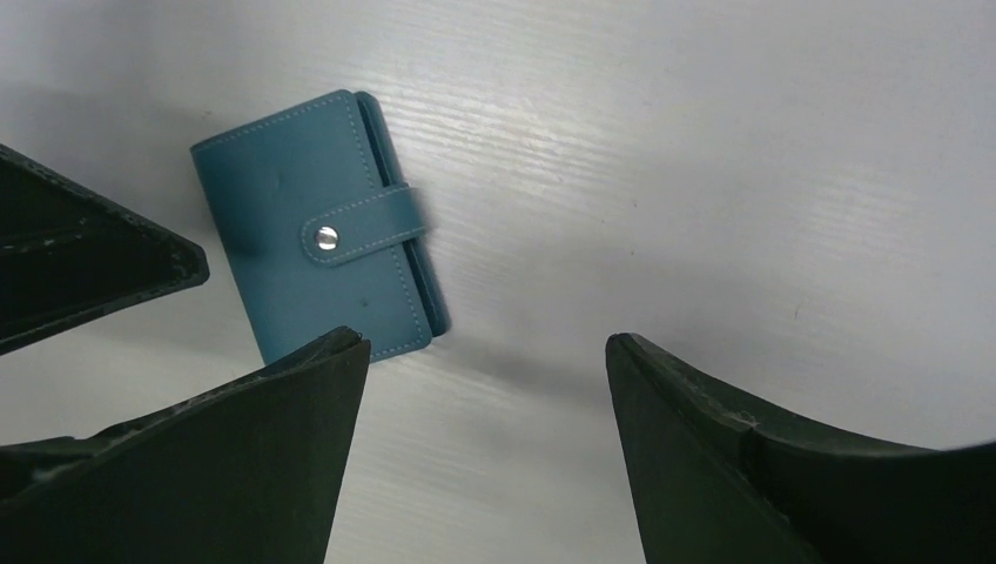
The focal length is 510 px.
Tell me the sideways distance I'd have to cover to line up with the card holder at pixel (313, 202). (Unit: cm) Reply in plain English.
My estimate is 6.8 cm to the left.
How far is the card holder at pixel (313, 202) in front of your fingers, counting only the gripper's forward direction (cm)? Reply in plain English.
That'd be 6.7 cm.
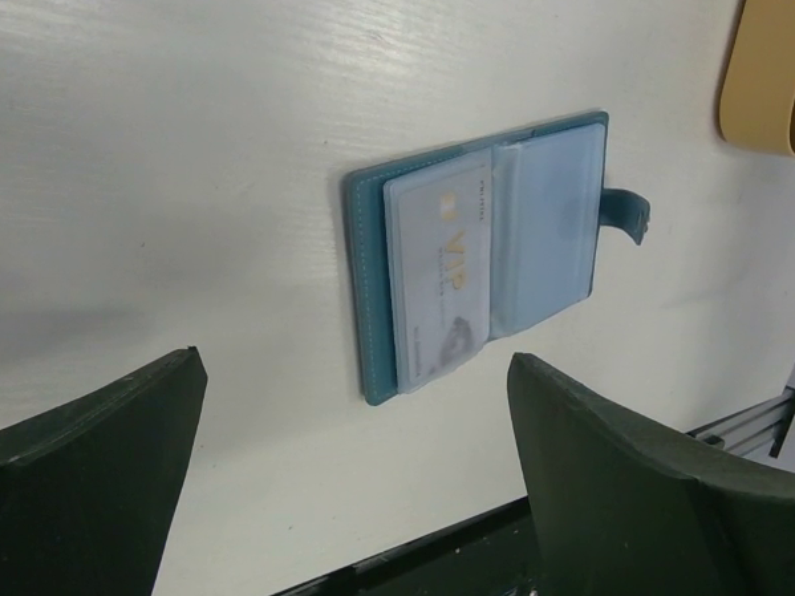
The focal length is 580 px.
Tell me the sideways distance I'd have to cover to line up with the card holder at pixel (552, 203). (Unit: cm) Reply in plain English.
My estimate is 8.9 cm to the right.
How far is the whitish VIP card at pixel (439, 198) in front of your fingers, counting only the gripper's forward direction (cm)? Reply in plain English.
That'd be 9.7 cm.
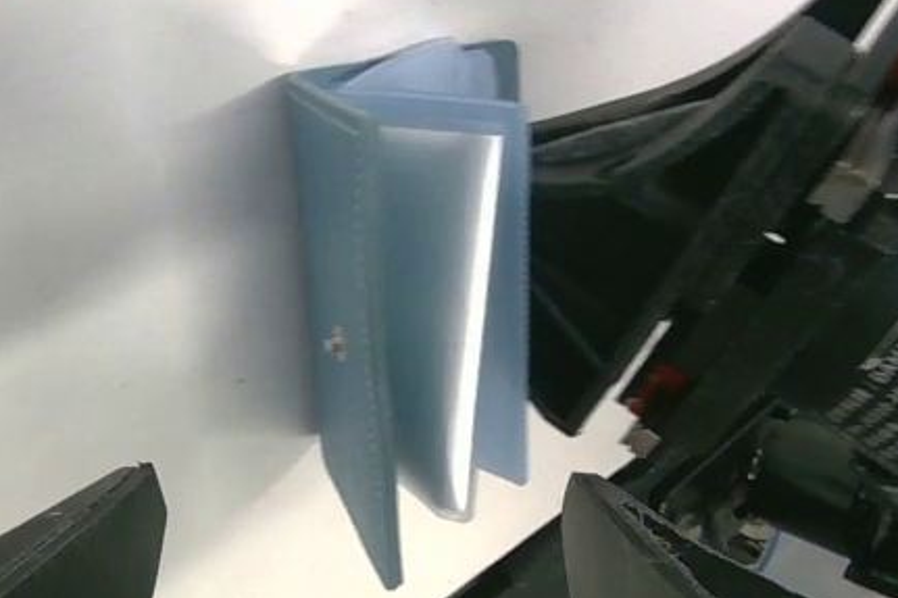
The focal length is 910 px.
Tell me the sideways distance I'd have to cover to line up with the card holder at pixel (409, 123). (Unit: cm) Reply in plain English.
My estimate is 0.7 cm to the right.
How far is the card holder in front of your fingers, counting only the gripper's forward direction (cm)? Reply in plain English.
That'd be 7.7 cm.
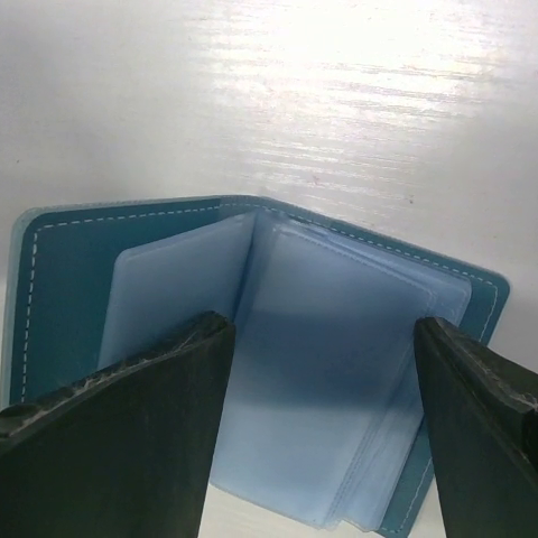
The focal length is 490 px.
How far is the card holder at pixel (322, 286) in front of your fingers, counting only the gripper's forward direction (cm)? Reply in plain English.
That'd be 1.5 cm.
